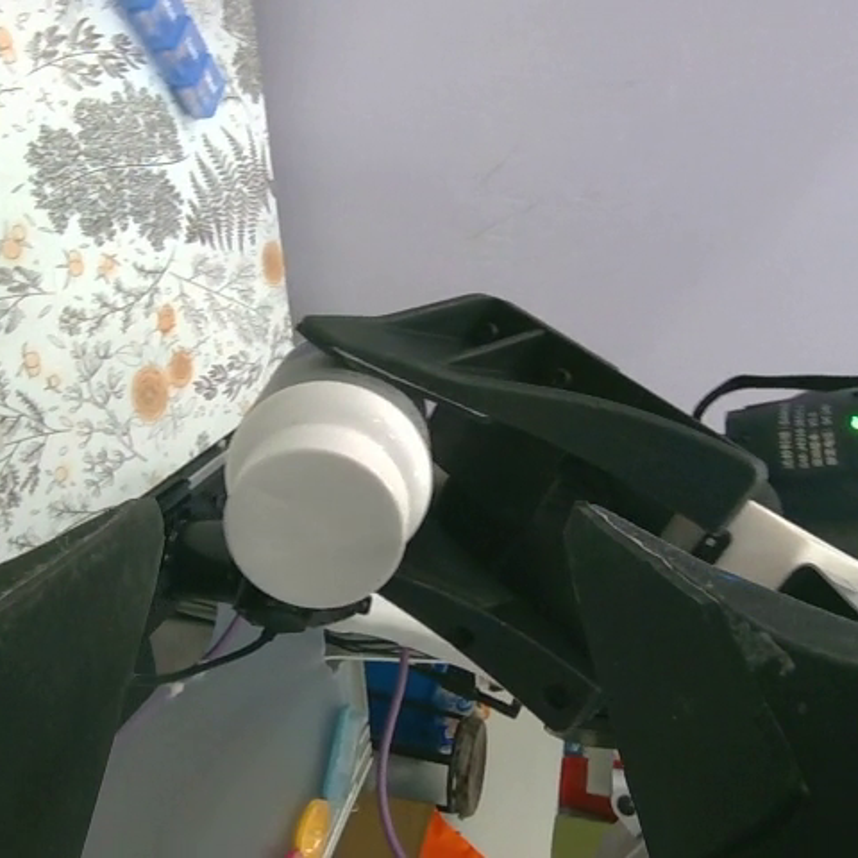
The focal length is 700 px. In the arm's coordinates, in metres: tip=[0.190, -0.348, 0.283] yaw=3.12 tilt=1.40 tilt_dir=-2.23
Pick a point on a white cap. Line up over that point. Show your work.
White cap: pixel (331, 460)
Where the gripper would land: (363, 520)
Offset right in the image ≈ -0.009 m
Offset up in the image ≈ 0.013 m
Image right, in the arm's axes = (cos(yaw), sin(yaw)) = (cos(3.12), sin(3.12)) = (-1.000, 0.022)
Image up, in the arm's axes = (-sin(yaw), cos(yaw)) = (-0.022, -1.000)
Move = offset right × image right + offset up × image up = -0.009 × (-1.000, 0.022) + 0.013 × (-0.022, -1.000) = (0.009, -0.013) m
Goal = tip + move = (0.190, -0.348) + (0.009, -0.013) = (0.199, -0.361) m
Distance to move = √(0.009² + (-0.013)²) = 0.016 m
Lined up before the move (within 0.02 m)? 0.016 < 0.02, so yes
